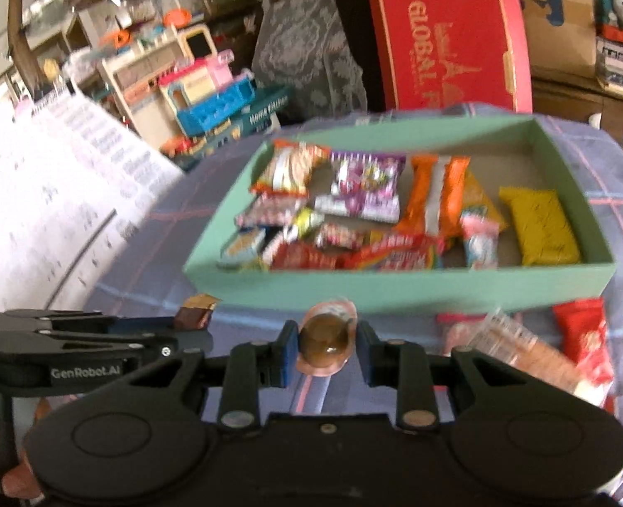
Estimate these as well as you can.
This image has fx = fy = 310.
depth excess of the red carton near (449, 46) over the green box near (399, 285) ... 0.278 metres
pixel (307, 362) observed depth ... 0.131 metres
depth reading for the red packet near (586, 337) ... 0.151 metres
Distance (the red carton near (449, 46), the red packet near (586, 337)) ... 0.610 metres
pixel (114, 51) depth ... 0.693 metres
